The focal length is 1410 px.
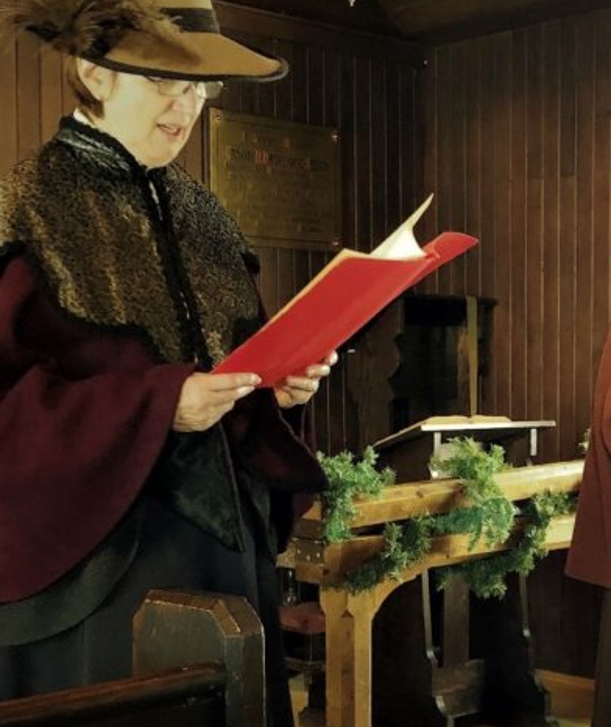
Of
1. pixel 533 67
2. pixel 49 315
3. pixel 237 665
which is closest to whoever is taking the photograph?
pixel 237 665

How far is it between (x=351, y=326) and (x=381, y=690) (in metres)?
2.83

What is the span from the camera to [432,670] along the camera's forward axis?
4451 millimetres

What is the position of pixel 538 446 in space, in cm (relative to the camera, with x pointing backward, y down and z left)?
(-532, 32, -89)

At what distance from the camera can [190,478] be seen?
2.11 metres

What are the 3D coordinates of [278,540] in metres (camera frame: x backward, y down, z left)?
(-2.36, 0.29, 0.04)

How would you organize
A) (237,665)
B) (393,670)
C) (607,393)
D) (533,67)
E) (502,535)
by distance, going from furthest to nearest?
(533,67) > (393,670) > (502,535) > (607,393) > (237,665)

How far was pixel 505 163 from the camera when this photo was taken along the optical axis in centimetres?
550

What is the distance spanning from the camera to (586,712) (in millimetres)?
5014

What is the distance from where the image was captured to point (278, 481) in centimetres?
225

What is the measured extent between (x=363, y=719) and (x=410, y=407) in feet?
6.94

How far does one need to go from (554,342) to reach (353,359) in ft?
2.56

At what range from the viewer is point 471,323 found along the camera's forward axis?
17.2 feet

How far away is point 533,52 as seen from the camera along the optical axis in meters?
5.39

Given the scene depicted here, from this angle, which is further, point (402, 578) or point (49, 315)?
point (402, 578)

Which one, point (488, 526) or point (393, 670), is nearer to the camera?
point (488, 526)

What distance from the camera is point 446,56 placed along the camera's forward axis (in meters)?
5.74

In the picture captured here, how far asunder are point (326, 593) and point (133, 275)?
1399 mm

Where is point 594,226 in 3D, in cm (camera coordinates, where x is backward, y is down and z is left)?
(-517, -51, -108)

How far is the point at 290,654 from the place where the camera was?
5359 mm

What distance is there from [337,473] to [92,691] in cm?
214

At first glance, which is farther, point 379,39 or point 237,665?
point 379,39

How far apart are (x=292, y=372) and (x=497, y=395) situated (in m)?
3.58
